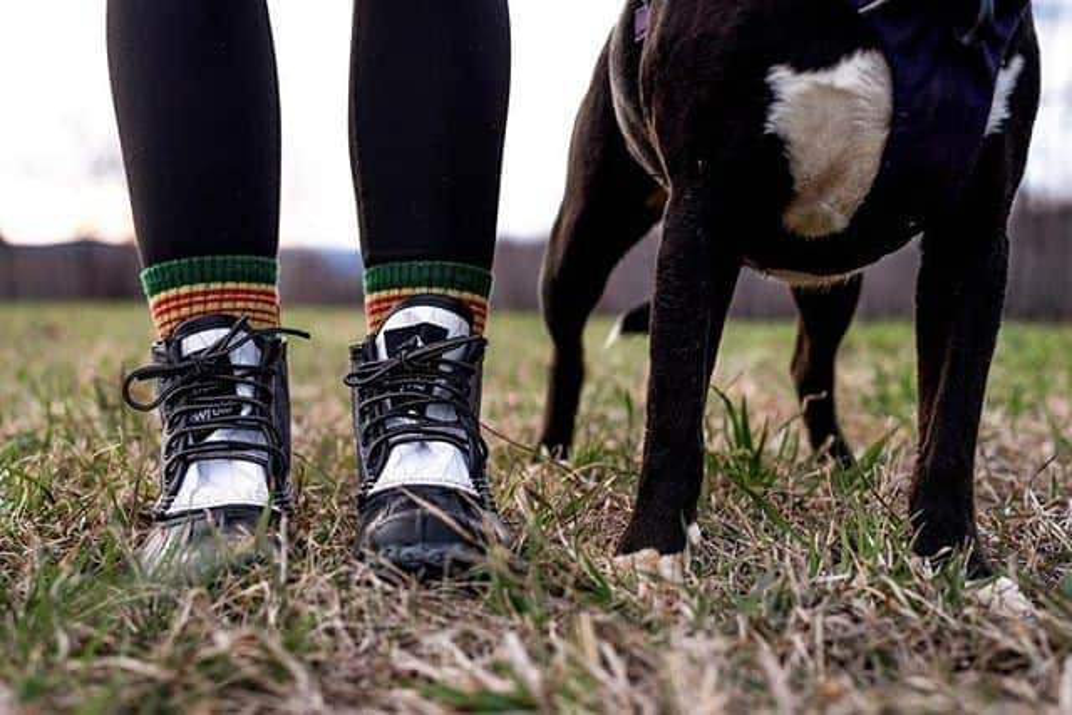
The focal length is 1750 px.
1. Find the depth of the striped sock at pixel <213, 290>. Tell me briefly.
It's 117.6 centimeters away.
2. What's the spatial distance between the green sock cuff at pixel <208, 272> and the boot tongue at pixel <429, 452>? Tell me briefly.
Straight line: 19.5 centimeters.
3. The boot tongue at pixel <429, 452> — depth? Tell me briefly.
About 114.1 centimeters from the camera.
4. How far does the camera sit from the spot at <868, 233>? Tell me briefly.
The depth is 118.5 centimeters.
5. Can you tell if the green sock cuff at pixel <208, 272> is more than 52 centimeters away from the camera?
Yes
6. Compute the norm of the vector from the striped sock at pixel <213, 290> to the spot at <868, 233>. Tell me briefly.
Best guess: 44.3 centimeters.
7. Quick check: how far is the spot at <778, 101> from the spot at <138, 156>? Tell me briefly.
I get 42.7 centimeters.
